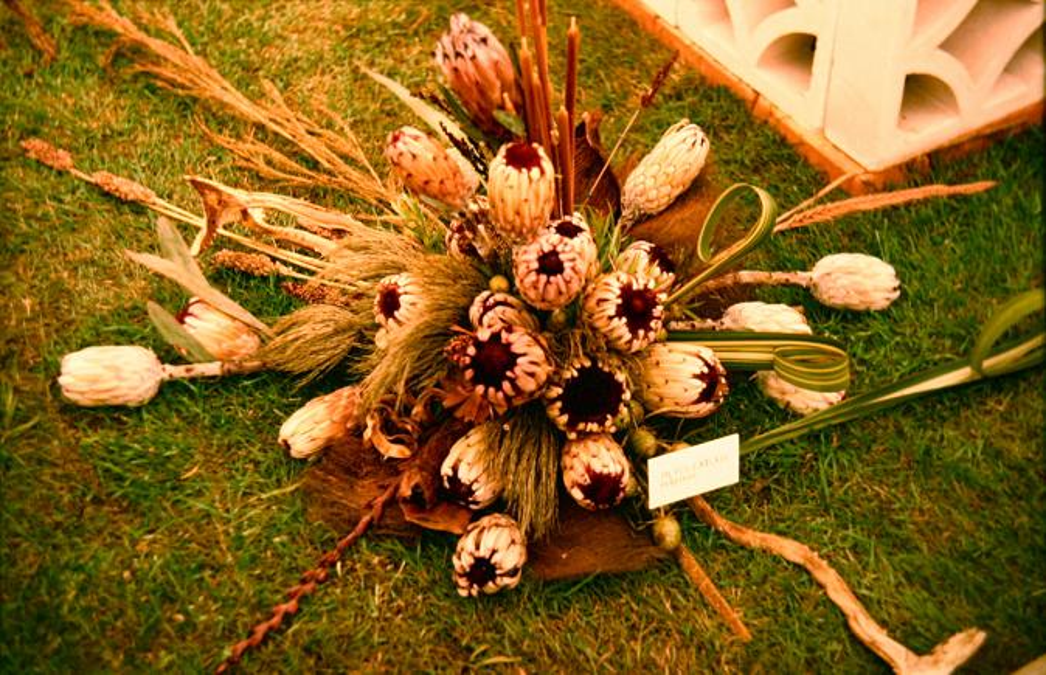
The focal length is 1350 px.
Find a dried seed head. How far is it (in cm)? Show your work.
Pixel: (110, 376)
Edges: (58, 379), (163, 373)
Apparent span = √((163 − 58)² + (379 − 373)²) = 105 px
Physical span ≈ 10.0 cm
Depth = focal length × physical span ÷ apparent span = 1350 × 10.0 ÷ 105 = 128.6 cm
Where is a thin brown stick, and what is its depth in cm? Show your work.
Pixel: (876, 202)
Edges: (778, 221), (994, 182)
Apparent span = √((994 − 778)² + (221 − 182)²) = 219 px
Physical span ≈ 22.0 cm
Depth = focal length × physical span ÷ apparent span = 1350 × 22.0 ÷ 219 = 135.6 cm
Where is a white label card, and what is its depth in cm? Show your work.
Pixel: (694, 470)
Edges: (649, 489), (739, 452)
Apparent span = √((739 − 649)² + (489 − 452)²) = 97 px
Physical span ≈ 8.7 cm
Depth = focal length × physical span ÷ apparent span = 1350 × 8.7 ÷ 97 = 121.1 cm
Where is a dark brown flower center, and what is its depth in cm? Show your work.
Pixel: (592, 396)
Edges: (564, 411), (619, 382)
Apparent span = √((619 − 564)² + (411 − 382)²) = 62 px
Physical span ≈ 5.4 cm
Depth = focal length × physical span ÷ apparent span = 1350 × 5.4 ÷ 62 = 117.6 cm
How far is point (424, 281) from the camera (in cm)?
119.9
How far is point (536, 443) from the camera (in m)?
1.194
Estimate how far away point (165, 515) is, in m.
1.255
